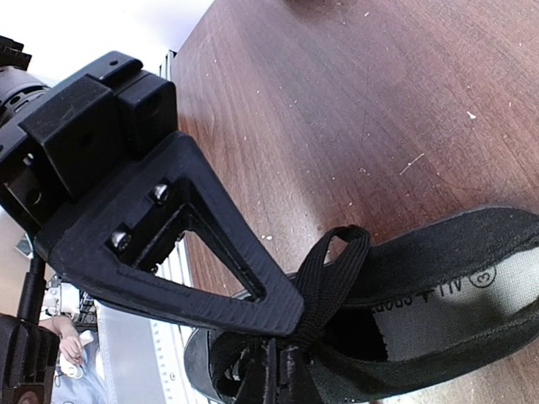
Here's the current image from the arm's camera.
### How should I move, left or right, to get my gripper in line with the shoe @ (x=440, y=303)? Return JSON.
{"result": "right"}

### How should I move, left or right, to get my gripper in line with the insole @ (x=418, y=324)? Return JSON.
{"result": "right"}

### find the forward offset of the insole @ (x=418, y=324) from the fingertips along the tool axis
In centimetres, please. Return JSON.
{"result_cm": 1.5}

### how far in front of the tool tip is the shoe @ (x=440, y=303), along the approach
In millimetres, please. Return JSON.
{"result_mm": 16}

